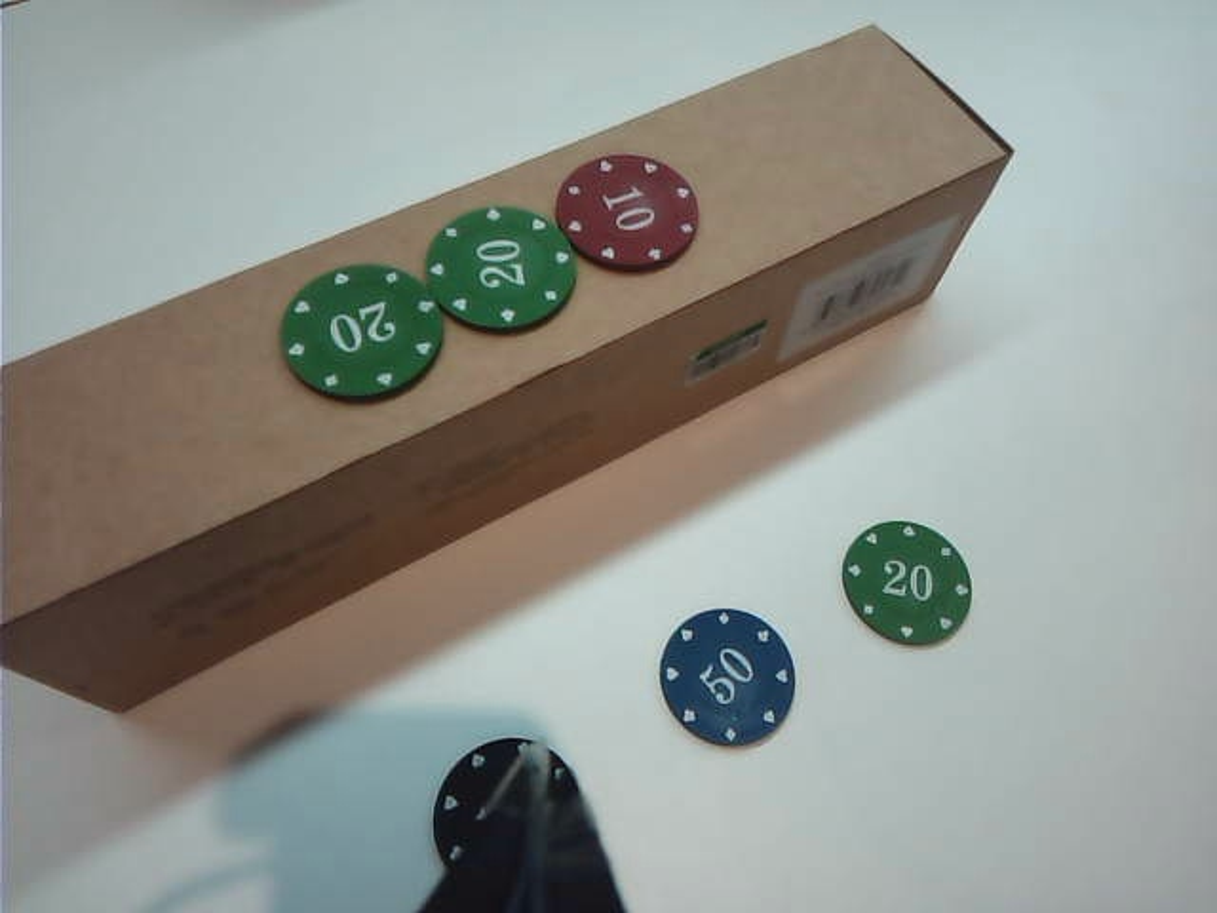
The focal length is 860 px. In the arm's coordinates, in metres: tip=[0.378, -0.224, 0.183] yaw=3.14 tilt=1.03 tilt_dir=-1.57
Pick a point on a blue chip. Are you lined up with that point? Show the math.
Blue chip: pixel (729, 666)
Spot straight below the gripper: (581, 896)
Gap right in the image ~ 0.040 m
Gap up in the image ~ 0.060 m
Image right, in the arm's axes = (cos(yaw), sin(yaw)) = (cos(3.14), sin(3.14)) = (-1.000, 0.002)
Image up, in the arm's axes = (-sin(yaw), cos(yaw)) = (-0.002, -1.000)
Move = gap right * image right + gap up * image up = 0.040 * (-1.000, 0.002) + 0.060 * (-0.002, -1.000) = (-0.040, -0.060) m
New position = tip + move = (0.378, -0.224) + (-0.040, -0.060) = (0.338, -0.284) m
Length of the move = sqrt((-0.040)**2 + (-0.060)**2) = 0.072 m
Lined up (within 0.02 m)? 0.072 >= 0.02, so no
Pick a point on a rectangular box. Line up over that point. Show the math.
Rectangular box: pixel (196, 503)
Spot straight below the gripper: (581, 896)
Gap right in the image ~ -0.087 m
Gap up in the image ~ 0.072 m
Image right, in the arm's axes = (cos(yaw), sin(yaw)) = (cos(3.14), sin(3.14)) = (-1.000, 0.002)
Image up, in the arm's axes = (-sin(yaw), cos(yaw)) = (-0.002, -1.000)
Move = gap right * image right + gap up * image up = -0.087 * (-1.000, 0.002) + 0.072 * (-0.002, -1.000) = (0.087, -0.072) m
New position = tip + move = (0.378, -0.224) + (0.087, -0.072) = (0.465, -0.296) m
Length of the move = sqrt(0.087**2 + (-0.072)**2) = 0.113 m
Lined up to begin with (within 0.02 m)? 0.113 >= 0.02, so no
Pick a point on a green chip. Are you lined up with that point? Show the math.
Green chip: pixel (906, 579)
Spot straight below the gripper: (581, 896)
Gap right in the image ~ 0.095 m
Gap up in the image ~ 0.089 m
Image right, in the arm's axes = (cos(yaw), sin(yaw)) = (cos(3.14), sin(3.14)) = (-1.000, 0.002)
Image up, in the arm's axes = (-sin(yaw), cos(yaw)) = (-0.002, -1.000)
Move = gap right * image right + gap up * image up = 0.095 * (-1.000, 0.002) + 0.089 * (-0.002, -1.000) = (-0.095, -0.089) m
New position = tip + move = (0.378, -0.224) + (-0.095, -0.089) = (0.283, -0.313) m
Length of the move = sqrt((-0.095)**2 + (-0.089)**2) = 0.130 m
Lined up (within 0.02 m)? 0.130 >= 0.02, so no
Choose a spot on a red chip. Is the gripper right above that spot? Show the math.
Red chip: pixel (628, 210)
Spot straight below the gripper: (581, 896)
Gap right in the image ~ 0.008 m
Gap up in the image ~ 0.161 m
Image right, in the arm's axes = (cos(yaw), sin(yaw)) = (cos(3.14), sin(3.14)) = (-1.000, 0.002)
Image up, in the arm's axes = (-sin(yaw), cos(yaw)) = (-0.002, -1.000)
Move = gap right * image right + gap up * image up = 0.008 * (-1.000, 0.002) + 0.161 * (-0.002, -1.000) = (-0.008, -0.161) m
New position = tip + move = (0.378, -0.224) + (-0.008, -0.161) = (0.370, -0.385) m
Length of the move = sqrt((-0.008)**2 + (-0.161)**2) = 0.161 m
Lined up (within 0.02 m)? 0.161 >= 0.02, so no
